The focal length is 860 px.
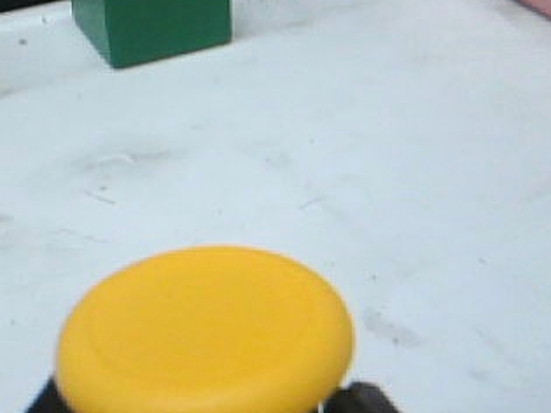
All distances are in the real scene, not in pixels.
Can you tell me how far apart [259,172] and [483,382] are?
10.0 cm

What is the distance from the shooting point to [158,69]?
318 millimetres

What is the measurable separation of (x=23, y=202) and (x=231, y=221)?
0.207ft

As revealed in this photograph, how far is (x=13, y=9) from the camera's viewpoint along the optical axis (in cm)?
35.9

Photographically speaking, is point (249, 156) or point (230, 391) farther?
point (249, 156)

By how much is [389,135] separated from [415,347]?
9.4 centimetres

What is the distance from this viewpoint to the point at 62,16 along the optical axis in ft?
1.15

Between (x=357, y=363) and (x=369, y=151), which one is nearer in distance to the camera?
(x=357, y=363)

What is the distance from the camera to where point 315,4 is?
1.189 ft

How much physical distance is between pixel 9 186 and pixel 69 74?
69mm

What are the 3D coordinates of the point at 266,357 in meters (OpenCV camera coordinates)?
(-0.001, 0.018, 0.102)

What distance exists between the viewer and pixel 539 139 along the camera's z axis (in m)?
0.28

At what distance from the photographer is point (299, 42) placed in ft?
1.10

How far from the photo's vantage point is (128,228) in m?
0.24

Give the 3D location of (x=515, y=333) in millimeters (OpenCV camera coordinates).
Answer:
(59, 31, 214)

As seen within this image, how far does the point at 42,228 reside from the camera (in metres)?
0.24

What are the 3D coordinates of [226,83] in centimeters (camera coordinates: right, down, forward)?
(-1.8, -4.4, 31.1)

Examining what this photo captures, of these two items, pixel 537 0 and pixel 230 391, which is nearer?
pixel 230 391

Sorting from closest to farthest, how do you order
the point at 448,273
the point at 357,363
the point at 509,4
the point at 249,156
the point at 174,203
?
the point at 357,363 < the point at 448,273 < the point at 174,203 < the point at 249,156 < the point at 509,4

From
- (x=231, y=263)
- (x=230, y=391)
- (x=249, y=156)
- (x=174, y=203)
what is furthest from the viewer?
(x=249, y=156)

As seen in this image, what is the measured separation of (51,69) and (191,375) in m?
0.24

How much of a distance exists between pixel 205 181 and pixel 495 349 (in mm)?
101

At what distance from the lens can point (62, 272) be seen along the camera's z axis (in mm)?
229
